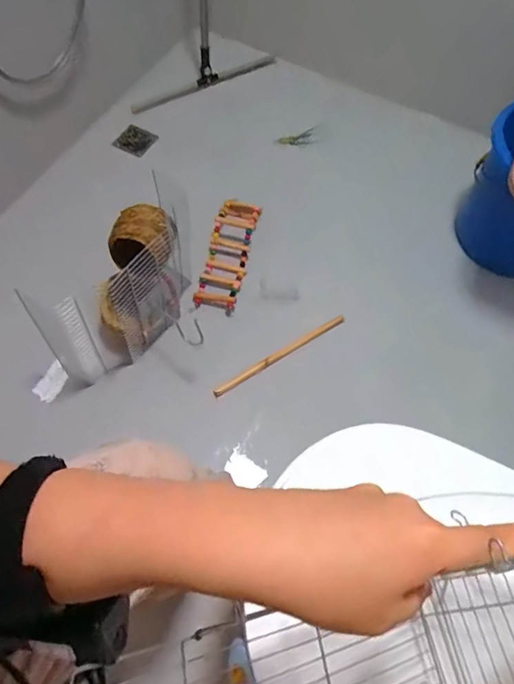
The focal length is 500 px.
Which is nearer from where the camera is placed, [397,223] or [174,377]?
[174,377]

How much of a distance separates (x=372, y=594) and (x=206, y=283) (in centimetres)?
95.7

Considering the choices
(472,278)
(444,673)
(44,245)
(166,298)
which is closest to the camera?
(444,673)

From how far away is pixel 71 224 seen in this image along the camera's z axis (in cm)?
85.9

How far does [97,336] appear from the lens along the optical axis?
1.019 meters

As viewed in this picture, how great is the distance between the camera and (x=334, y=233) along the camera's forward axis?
1338 mm

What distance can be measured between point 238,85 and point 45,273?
0.829 m

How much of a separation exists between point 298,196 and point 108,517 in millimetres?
1213

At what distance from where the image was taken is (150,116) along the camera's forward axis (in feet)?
4.355

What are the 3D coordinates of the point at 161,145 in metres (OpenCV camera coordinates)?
(-0.258, -0.529, 1.319)

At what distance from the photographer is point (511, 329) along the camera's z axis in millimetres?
1231

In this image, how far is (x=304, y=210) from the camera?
133.5cm

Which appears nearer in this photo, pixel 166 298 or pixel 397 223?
pixel 166 298

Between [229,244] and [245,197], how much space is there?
20.5 centimetres

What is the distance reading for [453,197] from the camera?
129.1 centimetres

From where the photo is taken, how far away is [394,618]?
0.230 m

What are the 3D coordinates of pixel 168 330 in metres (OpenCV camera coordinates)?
(-0.200, -0.026, 1.124)

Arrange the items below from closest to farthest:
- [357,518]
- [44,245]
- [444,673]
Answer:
[357,518] → [444,673] → [44,245]

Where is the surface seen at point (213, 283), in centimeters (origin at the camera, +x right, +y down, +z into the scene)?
(-9.8, -13.3, 112.9)

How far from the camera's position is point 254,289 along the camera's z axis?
4.274 ft

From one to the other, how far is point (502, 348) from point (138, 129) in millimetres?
1071

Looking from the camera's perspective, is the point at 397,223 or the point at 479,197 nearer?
the point at 479,197

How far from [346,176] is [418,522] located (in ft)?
4.085
